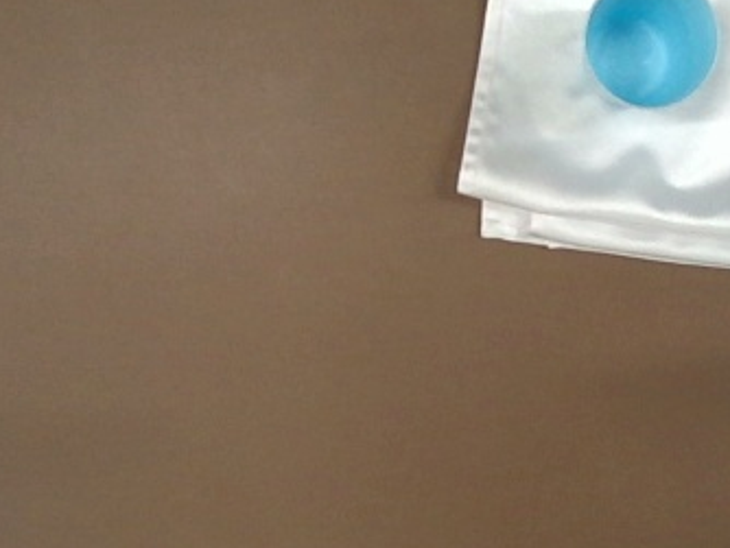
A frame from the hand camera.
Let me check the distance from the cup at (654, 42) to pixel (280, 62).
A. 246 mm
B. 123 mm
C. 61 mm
A
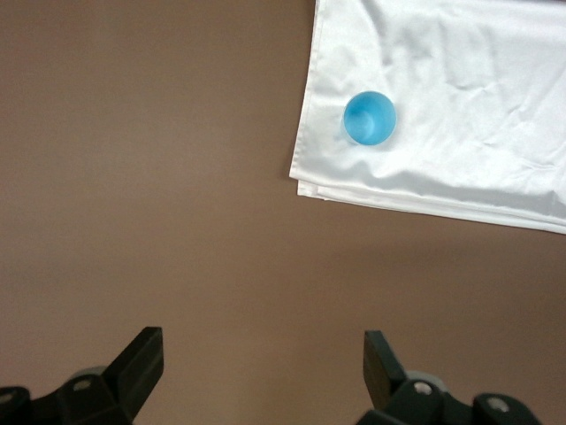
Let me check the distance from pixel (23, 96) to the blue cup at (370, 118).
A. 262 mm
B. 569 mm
B
